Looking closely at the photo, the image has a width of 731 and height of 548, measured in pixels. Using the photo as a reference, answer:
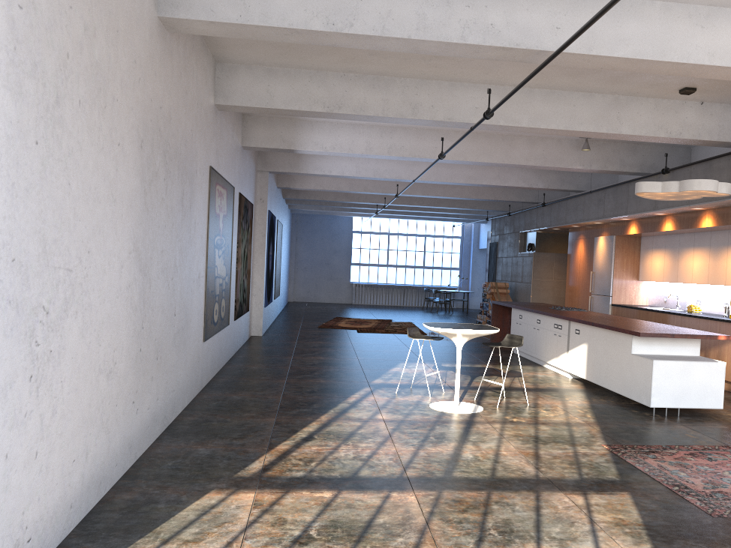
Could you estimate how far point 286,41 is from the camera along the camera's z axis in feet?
18.9

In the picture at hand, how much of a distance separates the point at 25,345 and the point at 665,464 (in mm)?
4951

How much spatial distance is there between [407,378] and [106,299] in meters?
5.75

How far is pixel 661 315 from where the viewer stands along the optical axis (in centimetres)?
1134

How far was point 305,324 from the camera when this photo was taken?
1710 cm

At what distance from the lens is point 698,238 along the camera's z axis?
1129 cm

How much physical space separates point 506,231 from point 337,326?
6.17 m

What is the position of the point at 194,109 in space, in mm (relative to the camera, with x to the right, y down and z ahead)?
(-1759, -1702, 6998)

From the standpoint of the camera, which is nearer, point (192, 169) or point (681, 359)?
point (192, 169)

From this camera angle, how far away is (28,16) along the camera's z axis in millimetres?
3069

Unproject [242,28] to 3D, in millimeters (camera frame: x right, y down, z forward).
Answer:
(-998, -1991, 5487)

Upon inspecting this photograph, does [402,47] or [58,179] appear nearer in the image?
[58,179]

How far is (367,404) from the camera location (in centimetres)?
760

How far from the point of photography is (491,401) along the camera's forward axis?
804cm

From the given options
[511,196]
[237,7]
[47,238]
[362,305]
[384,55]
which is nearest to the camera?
[47,238]

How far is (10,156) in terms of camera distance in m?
2.95

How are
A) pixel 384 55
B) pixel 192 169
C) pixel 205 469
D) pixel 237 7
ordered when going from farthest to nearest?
pixel 384 55, pixel 192 169, pixel 237 7, pixel 205 469

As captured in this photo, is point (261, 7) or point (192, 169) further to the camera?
point (192, 169)

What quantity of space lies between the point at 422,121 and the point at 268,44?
219 cm

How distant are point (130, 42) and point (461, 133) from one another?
753 centimetres

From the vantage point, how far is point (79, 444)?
393 cm

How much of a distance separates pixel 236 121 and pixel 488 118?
4.52 m

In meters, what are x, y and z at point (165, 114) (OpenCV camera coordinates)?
(-1.68, -1.35, 5.73)
